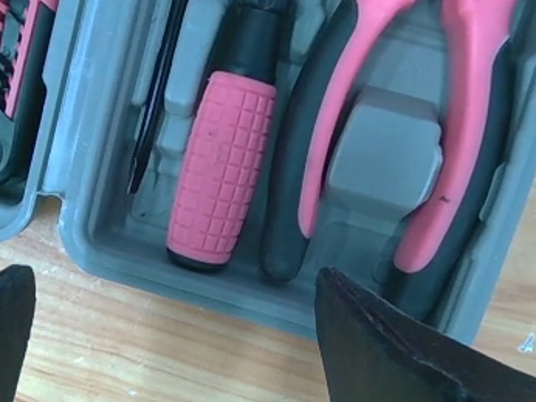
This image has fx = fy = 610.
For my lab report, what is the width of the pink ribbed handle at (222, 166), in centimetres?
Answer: Approximately 2.0 centimetres
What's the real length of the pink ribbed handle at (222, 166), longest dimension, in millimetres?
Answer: Approximately 53 millimetres
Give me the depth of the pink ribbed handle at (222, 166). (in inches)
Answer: Approximately 6.5 inches
